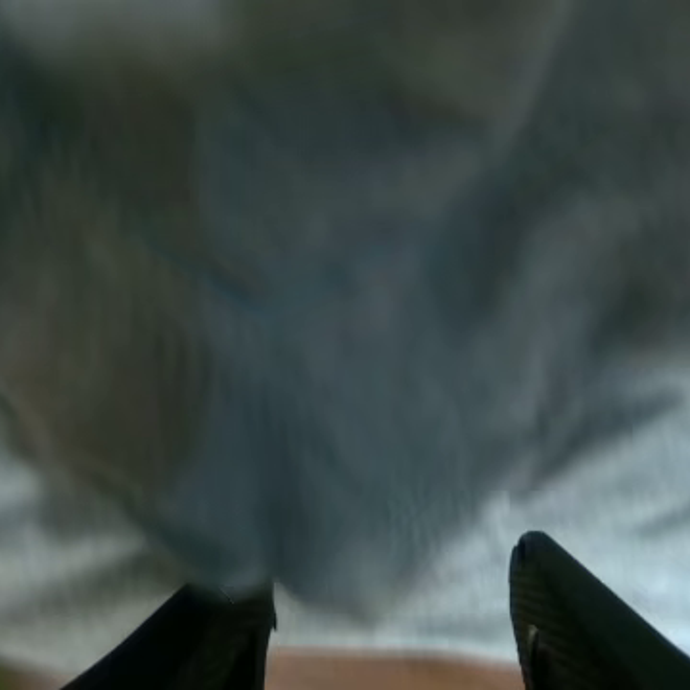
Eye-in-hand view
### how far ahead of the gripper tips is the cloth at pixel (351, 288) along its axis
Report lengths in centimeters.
1.0 cm

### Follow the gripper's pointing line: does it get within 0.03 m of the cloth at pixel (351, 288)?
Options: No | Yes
No

